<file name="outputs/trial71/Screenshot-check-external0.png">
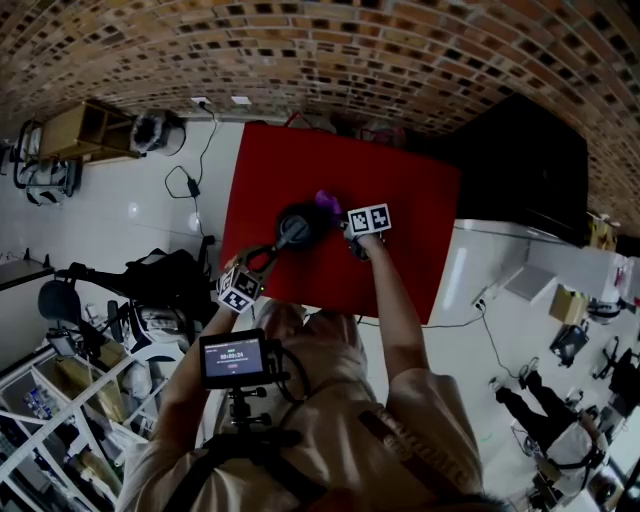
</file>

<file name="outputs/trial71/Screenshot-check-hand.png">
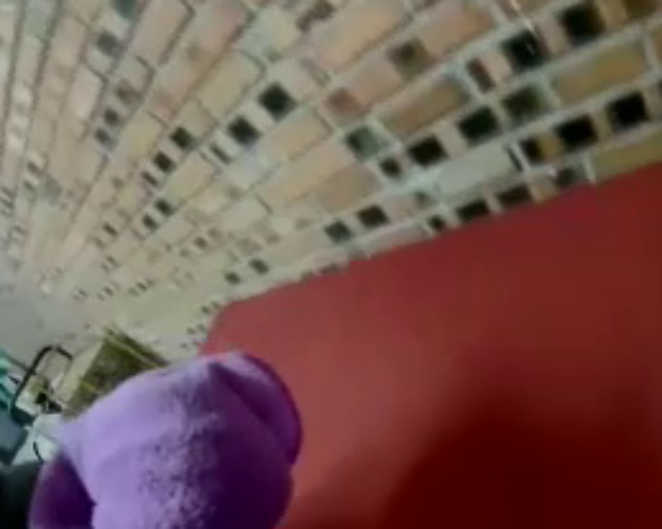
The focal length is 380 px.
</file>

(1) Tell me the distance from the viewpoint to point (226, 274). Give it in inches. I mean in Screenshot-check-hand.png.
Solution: 35.3
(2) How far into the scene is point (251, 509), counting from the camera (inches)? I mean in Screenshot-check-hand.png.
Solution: 3.1
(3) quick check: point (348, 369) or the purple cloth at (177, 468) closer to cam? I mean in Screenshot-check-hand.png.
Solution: purple cloth at (177, 468)
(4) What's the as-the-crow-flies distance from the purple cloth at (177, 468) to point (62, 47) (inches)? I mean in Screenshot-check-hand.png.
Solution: 27.0
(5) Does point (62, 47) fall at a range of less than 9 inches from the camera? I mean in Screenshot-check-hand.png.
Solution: no
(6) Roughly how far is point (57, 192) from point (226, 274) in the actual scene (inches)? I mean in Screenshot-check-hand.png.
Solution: 18.6
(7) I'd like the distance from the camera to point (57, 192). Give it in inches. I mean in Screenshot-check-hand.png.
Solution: 30.8
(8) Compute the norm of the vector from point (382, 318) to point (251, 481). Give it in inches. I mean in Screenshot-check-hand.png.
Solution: 9.0
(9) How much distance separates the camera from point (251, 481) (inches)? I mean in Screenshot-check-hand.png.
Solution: 3.2
